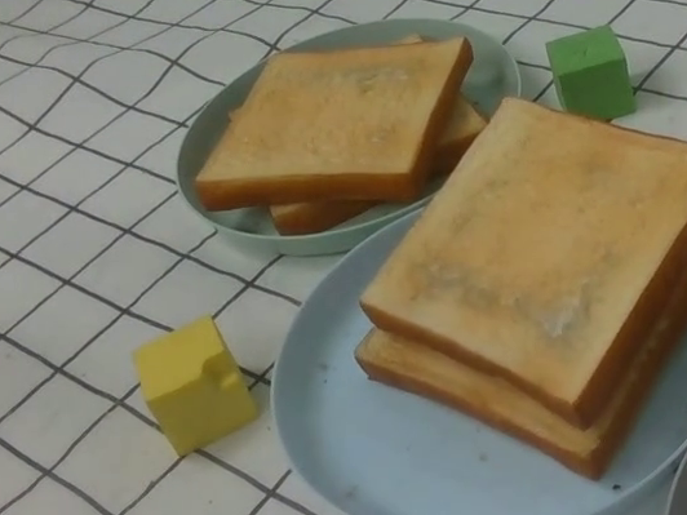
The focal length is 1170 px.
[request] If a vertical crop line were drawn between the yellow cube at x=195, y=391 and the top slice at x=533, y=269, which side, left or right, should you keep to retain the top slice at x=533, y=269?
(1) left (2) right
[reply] (2) right
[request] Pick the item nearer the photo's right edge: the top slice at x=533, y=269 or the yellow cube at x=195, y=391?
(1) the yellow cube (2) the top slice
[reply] (2) the top slice
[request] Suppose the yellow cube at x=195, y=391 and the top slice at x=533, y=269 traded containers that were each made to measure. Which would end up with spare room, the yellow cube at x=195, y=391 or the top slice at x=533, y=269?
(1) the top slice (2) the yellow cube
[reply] (2) the yellow cube
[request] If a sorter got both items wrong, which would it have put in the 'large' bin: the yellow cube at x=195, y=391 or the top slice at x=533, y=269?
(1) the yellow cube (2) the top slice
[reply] (1) the yellow cube
